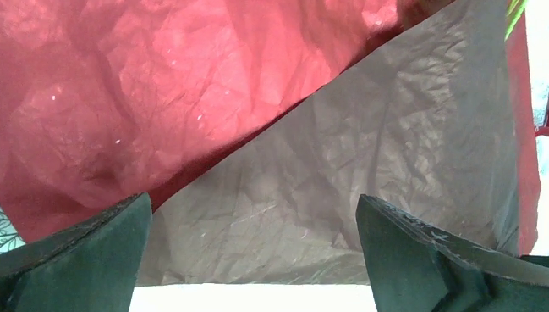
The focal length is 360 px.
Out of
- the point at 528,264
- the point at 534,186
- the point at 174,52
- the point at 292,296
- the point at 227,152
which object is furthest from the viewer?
the point at 534,186

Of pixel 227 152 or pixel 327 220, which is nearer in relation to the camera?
pixel 227 152

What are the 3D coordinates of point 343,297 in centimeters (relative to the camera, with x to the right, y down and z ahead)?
(5.1, 10.5, 27.1)

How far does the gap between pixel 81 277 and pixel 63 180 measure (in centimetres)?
6.1

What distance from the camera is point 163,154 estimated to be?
0.162m

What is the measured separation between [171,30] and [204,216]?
3.49 inches

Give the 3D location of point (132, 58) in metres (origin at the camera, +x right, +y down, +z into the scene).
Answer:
(-0.059, -0.040, 0.148)

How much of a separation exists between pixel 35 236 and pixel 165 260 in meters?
0.058

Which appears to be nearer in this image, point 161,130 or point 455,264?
point 455,264

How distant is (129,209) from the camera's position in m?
0.123

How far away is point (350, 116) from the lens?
24.0 centimetres

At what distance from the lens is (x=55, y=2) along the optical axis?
0.128 m

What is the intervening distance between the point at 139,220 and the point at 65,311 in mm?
52

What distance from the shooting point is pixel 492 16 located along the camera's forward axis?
0.920 feet

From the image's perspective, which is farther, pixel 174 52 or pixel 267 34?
pixel 267 34

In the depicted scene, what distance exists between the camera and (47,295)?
7.5 centimetres

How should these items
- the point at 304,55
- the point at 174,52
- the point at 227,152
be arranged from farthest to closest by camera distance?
the point at 304,55 > the point at 227,152 > the point at 174,52

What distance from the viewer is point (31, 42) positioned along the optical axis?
0.124m

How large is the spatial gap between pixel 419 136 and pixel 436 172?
3.7 cm

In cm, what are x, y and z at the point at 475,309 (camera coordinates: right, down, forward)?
(3.9, 2.9, 7.1)

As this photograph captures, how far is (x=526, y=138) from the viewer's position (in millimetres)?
497

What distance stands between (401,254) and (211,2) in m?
0.133

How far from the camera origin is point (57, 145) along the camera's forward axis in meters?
0.133
